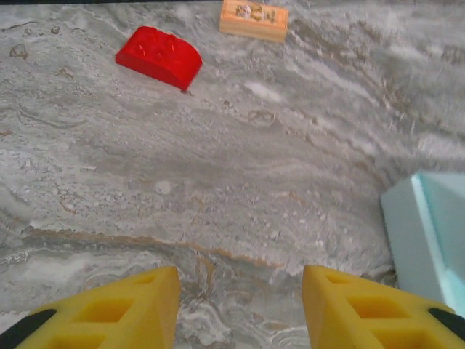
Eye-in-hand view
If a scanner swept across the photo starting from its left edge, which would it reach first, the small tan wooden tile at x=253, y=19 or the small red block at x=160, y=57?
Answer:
the small red block
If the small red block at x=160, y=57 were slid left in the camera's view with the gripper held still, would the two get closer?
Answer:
no
